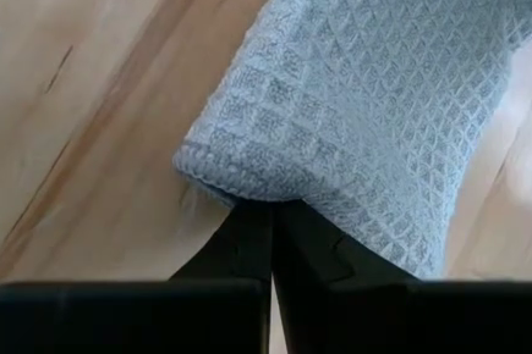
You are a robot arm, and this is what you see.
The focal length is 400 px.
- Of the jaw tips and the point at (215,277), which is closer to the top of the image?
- the jaw tips
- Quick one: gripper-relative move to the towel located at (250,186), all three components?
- left: 0.2 in, up: 0.6 in, back: 0.6 in
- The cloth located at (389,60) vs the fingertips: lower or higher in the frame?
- higher
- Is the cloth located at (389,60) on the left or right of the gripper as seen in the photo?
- right
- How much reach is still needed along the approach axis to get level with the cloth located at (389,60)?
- 0.8 in
